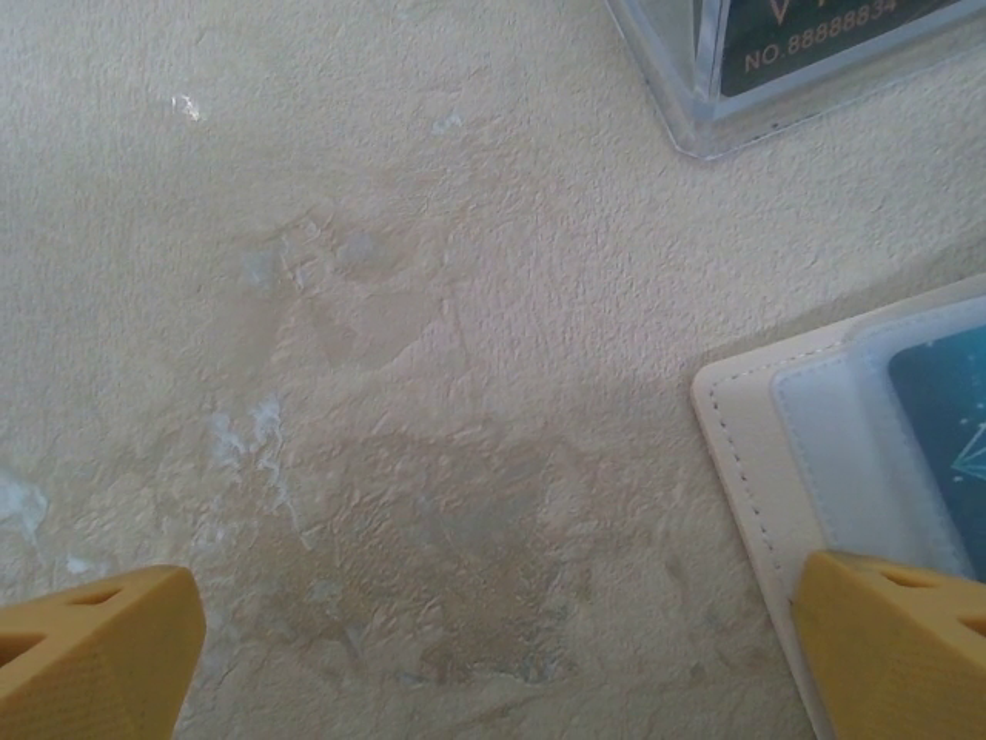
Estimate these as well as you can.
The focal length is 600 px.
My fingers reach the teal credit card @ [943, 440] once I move 7.2 centimetres right, 1.9 centimetres up and 1.2 centimetres forward.
